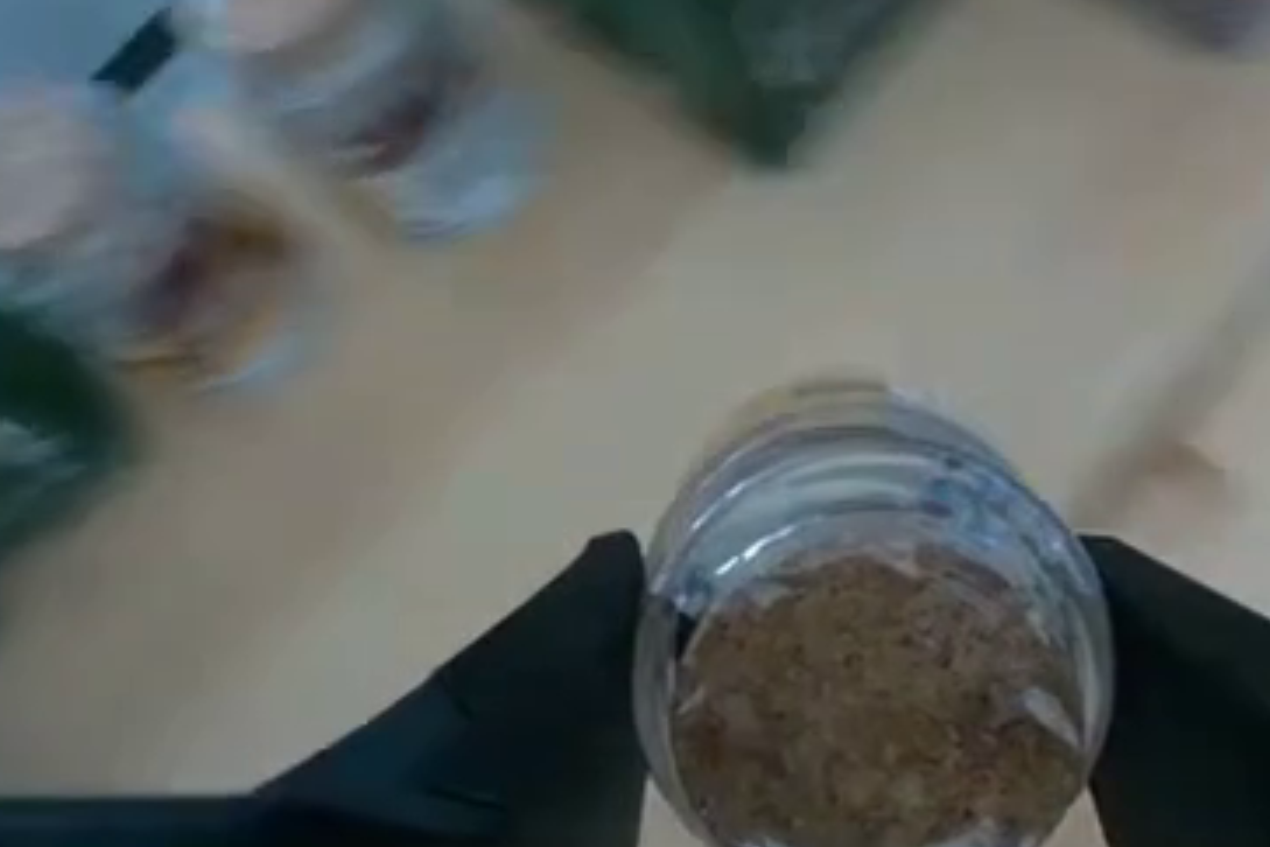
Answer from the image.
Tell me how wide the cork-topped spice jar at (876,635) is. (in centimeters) 3.7 centimeters
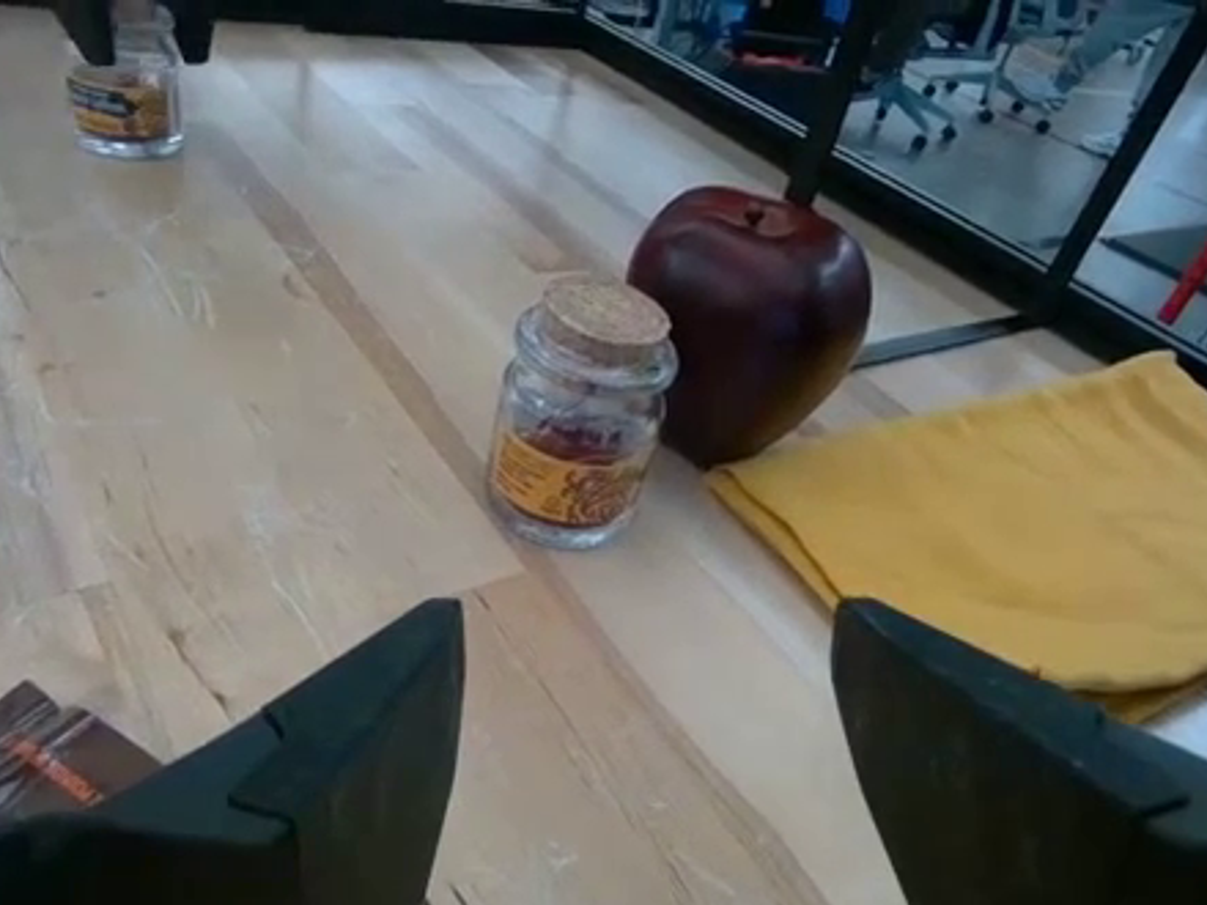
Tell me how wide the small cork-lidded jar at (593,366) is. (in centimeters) 3.8 centimeters
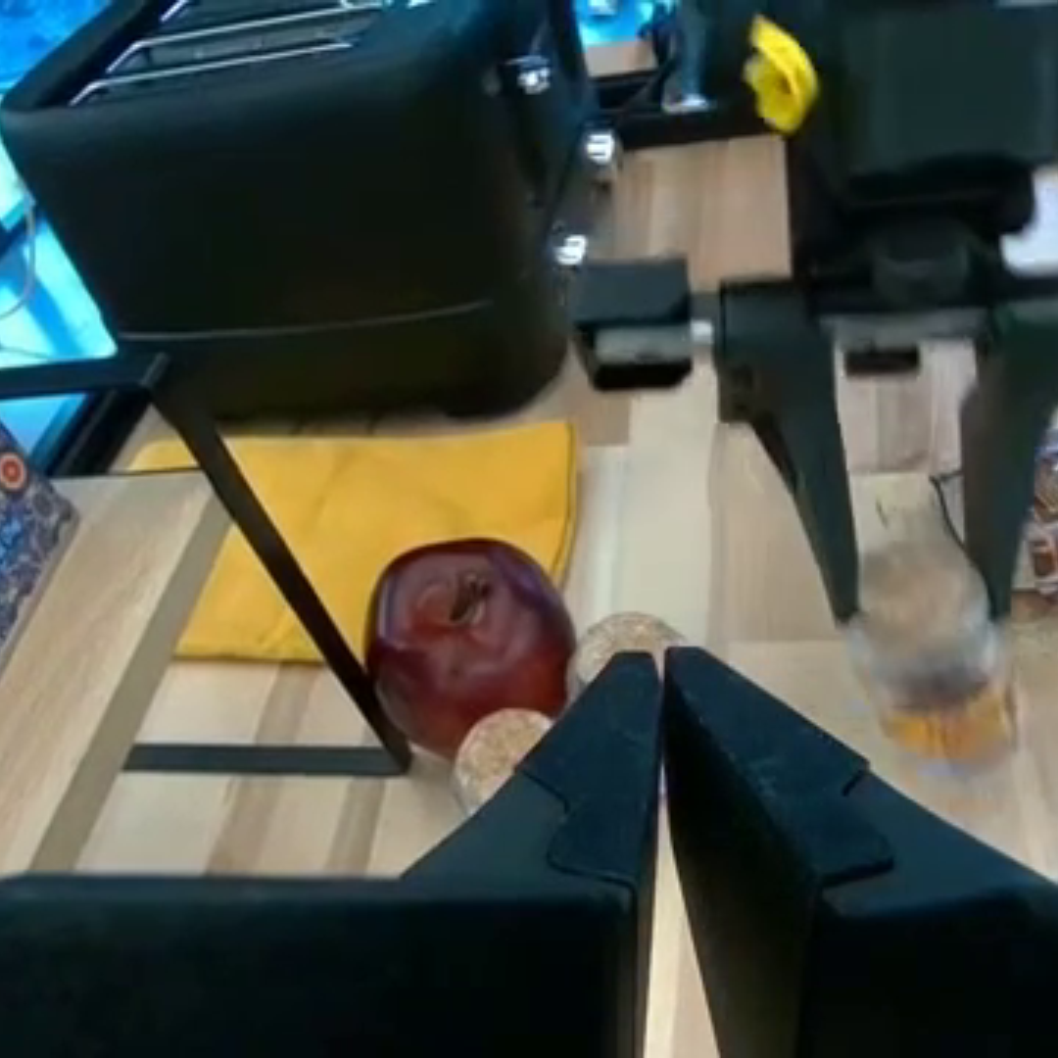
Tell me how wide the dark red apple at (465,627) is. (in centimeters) 6.3 centimeters
